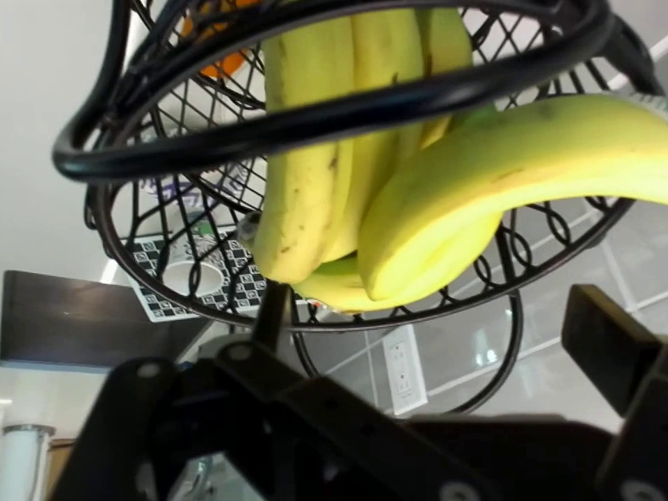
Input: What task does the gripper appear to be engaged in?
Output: It appears to be picking up or placing fruit at a wire basket.
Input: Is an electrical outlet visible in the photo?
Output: Yes, on the tiled wall.
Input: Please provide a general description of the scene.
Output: A black wire basket holds several yellow bananas, with something orange visible at the upper left. Black gripper parts occupy the bottom of the view. A board with a black-and-white square pattern lies on a pale surface beyond the basket, and grey tiles are visible to the right.
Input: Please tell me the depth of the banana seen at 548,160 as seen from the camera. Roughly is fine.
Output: 7 inches or so.
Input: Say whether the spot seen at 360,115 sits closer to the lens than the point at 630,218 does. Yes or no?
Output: Yes
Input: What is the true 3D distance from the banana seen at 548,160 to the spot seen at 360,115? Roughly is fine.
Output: The distance is about 5 inches.
